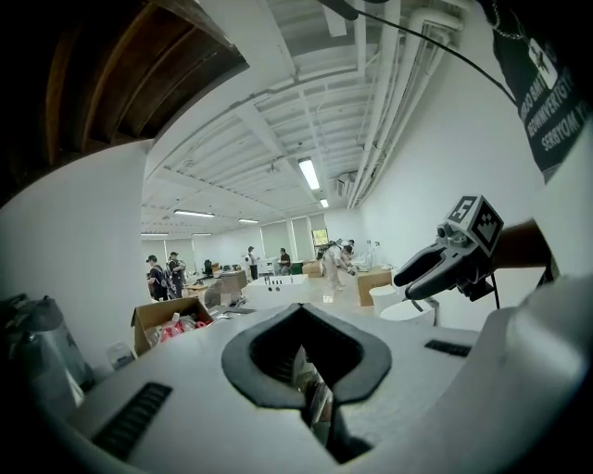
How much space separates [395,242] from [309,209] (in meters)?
3.324

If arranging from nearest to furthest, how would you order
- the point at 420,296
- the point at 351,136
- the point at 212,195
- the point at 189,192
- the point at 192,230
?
the point at 420,296, the point at 351,136, the point at 189,192, the point at 212,195, the point at 192,230

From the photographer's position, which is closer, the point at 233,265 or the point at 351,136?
the point at 351,136

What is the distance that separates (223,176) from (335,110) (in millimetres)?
2226

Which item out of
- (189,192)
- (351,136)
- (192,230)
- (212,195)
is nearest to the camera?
(351,136)

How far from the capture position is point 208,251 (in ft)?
17.255

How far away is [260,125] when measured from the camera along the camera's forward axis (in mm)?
1259

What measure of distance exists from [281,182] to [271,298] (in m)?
2.823

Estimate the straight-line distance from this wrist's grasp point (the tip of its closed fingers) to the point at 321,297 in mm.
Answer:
3708

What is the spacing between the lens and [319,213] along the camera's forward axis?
5235 mm

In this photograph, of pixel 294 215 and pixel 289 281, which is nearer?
pixel 289 281

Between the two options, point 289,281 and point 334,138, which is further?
point 289,281

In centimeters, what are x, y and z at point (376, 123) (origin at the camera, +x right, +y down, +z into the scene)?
(80.3, -115.0, 108.5)

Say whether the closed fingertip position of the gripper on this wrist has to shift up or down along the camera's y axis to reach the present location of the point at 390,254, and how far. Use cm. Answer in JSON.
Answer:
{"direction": "down", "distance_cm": 36.3}

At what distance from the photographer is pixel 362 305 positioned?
2.540 metres

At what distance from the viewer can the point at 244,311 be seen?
1.395 meters

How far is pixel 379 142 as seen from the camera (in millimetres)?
1446

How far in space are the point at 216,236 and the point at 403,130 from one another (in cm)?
638.2

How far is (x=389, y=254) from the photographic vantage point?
290.1 centimetres

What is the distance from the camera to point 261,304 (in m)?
3.344

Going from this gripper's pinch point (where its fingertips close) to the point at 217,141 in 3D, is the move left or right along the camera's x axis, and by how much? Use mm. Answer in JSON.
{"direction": "left", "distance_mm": 1068}

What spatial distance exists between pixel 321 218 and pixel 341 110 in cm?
403.1

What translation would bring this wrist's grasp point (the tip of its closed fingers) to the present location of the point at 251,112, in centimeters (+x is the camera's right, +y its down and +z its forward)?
(-46.7, -128.2, 97.2)

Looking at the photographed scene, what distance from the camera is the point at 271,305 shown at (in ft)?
10.675

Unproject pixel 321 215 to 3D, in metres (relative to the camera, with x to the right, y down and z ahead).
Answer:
(0.911, -0.786, 5.207)

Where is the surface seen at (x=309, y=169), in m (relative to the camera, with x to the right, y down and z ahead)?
(0.171, -1.023, 2.036)

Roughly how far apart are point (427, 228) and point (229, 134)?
9.055 feet
